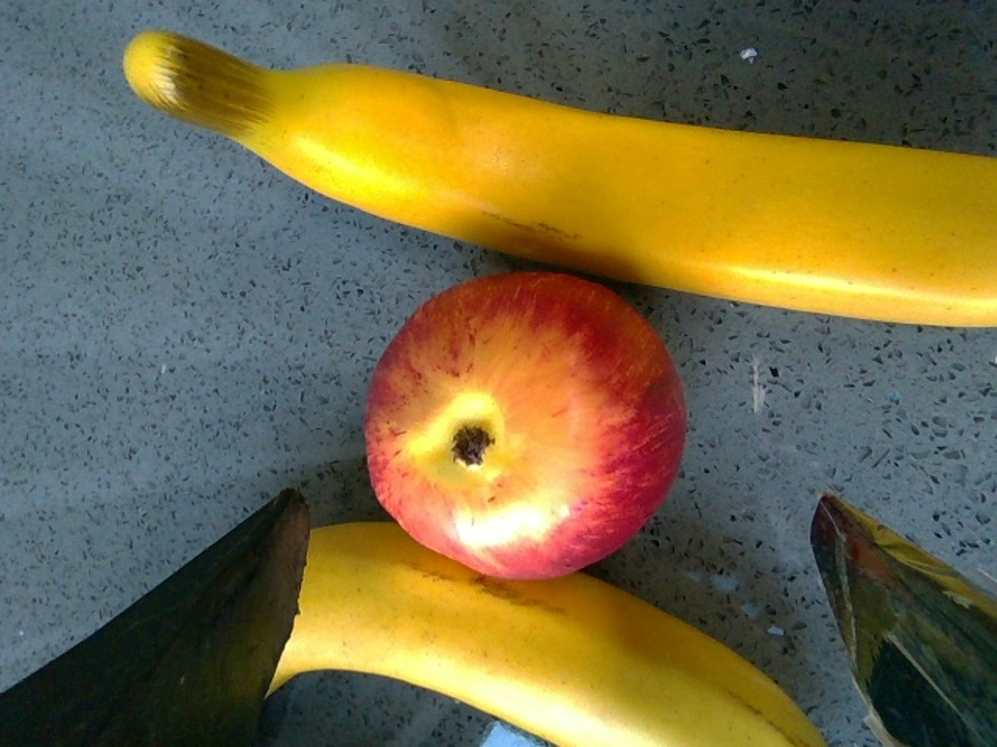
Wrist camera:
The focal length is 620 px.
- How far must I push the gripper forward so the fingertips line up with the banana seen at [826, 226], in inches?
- Roughly 2.0 in.
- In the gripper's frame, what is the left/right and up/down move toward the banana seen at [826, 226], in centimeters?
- 6.0 cm right and 3.3 cm up.
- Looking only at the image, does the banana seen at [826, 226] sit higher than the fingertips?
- Yes.
